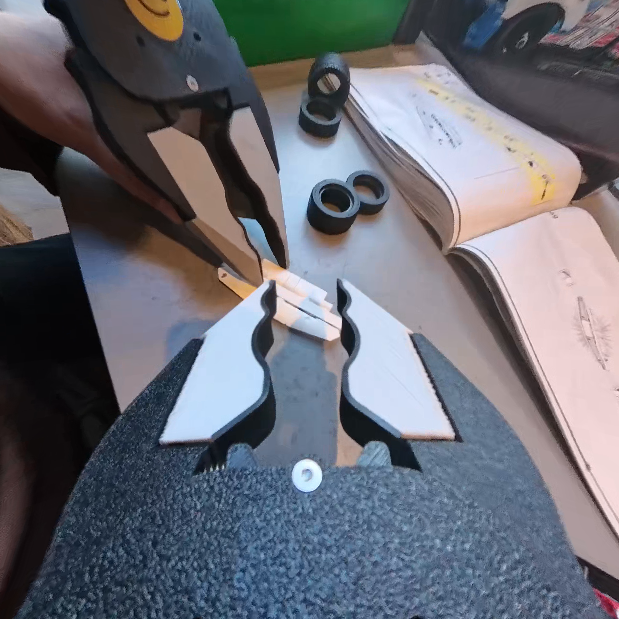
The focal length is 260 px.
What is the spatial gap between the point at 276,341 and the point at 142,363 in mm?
85

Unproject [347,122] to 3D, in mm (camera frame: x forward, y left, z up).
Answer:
(288, -42, 207)

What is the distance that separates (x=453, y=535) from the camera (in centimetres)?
4.4

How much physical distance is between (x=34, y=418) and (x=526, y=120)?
58.9cm

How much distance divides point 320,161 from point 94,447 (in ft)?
1.103

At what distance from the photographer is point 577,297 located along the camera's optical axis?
0.245 m

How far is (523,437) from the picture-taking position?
19.4 centimetres

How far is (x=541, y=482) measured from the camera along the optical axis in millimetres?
55

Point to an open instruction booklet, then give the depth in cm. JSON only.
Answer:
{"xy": [469, 151], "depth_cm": 25.3}

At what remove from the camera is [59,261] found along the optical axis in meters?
0.281

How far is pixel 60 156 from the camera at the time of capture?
20.5 cm

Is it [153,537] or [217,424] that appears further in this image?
[217,424]

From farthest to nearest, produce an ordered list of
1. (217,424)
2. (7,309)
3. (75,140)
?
(7,309) → (75,140) → (217,424)

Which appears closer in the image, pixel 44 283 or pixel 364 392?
pixel 364 392

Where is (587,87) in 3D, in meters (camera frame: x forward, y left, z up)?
(0.274, -0.294, 0.234)

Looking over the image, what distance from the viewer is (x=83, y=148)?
143 mm

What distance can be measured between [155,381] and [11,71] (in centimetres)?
16.9

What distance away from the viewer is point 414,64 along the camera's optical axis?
36.1 cm
